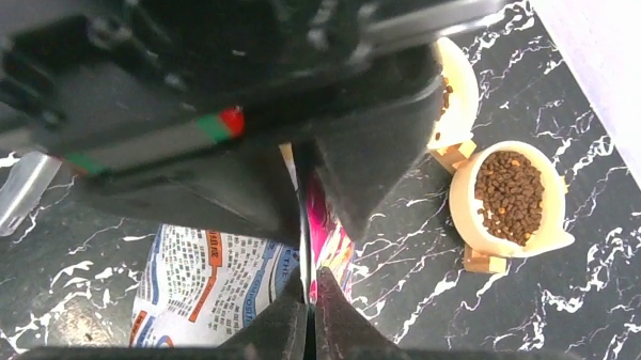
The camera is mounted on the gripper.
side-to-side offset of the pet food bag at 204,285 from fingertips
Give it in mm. Estimate: 58 mm to the left.
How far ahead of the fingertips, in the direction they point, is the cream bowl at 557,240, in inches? About 7.6 in, forward only.
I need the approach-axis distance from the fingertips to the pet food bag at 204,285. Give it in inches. It's 1.4 in.
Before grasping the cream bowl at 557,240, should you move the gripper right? Yes
